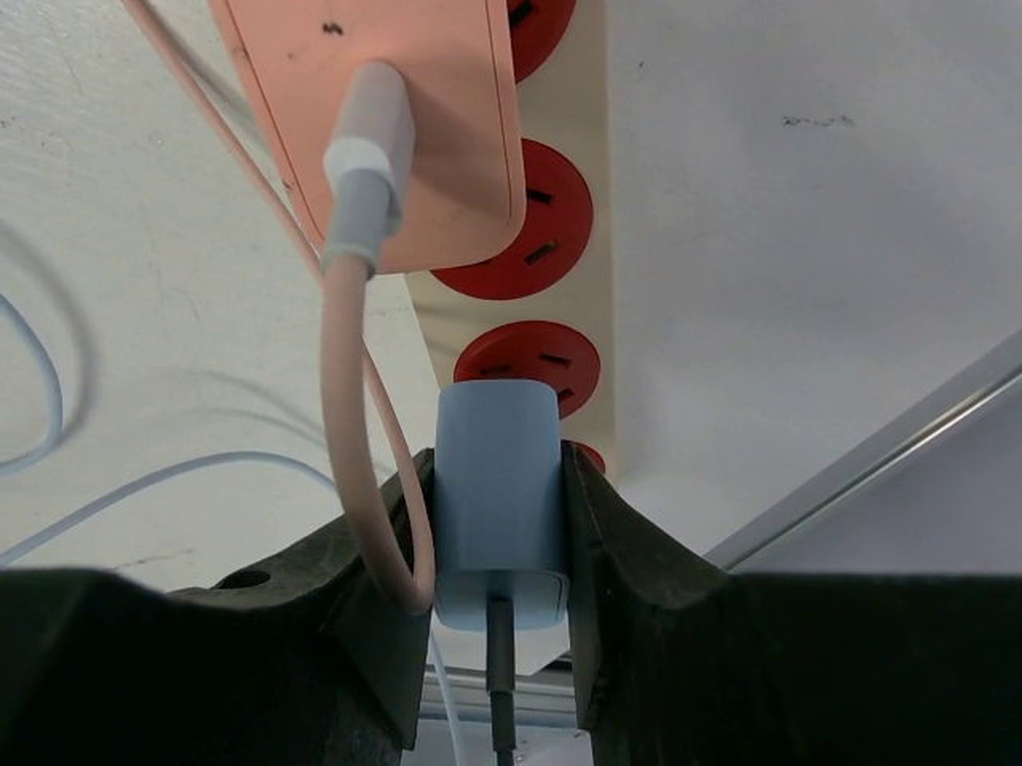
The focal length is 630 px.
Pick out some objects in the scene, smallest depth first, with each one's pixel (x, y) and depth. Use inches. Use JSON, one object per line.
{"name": "pink cable", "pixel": [344, 286], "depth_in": 2.0}
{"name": "pink charger", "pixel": [294, 61], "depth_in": 2.4}
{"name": "white power strip", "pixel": [562, 106], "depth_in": 4.3}
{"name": "white cable", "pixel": [23, 329], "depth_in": 6.4}
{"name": "white cable", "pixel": [82, 514], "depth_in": 9.0}

